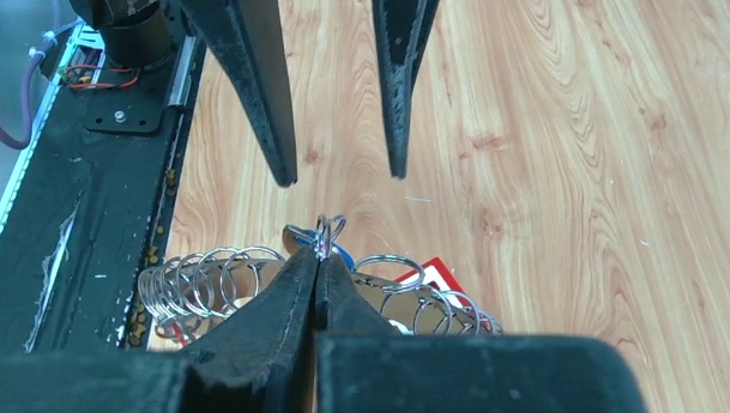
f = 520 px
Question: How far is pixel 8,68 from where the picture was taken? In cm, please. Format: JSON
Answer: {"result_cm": 49}

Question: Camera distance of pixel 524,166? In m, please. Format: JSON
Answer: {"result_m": 0.49}

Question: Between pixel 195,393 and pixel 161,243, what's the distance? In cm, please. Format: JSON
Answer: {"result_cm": 41}

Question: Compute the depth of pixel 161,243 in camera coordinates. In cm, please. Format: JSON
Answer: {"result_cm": 42}

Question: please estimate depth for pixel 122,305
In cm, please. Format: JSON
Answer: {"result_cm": 39}

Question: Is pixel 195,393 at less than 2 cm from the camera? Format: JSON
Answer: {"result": false}

